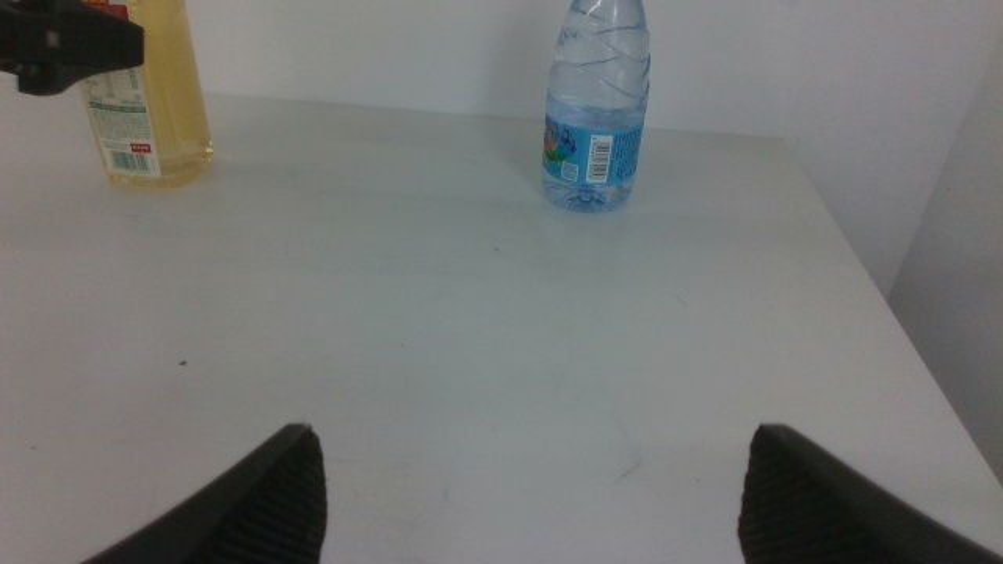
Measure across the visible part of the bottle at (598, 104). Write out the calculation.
True span ≈ 6.3 cm
Opposite edges: (547, 101), (645, 108)
Span in pixels = √((645 - 547)² + (108 - 101)²) = 98 px
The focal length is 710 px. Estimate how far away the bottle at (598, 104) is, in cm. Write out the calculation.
Distance = focal length × true span / span in pixels = 710 × 6.3 / 98 = 45.6 cm
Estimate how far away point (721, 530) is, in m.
0.268
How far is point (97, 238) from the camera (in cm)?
42.2
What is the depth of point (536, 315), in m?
0.379
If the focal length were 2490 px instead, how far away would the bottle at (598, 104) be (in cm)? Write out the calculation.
Distance = focal length × true span / span in pixels = 2490 × 6.3 / 98 = 160.1 cm
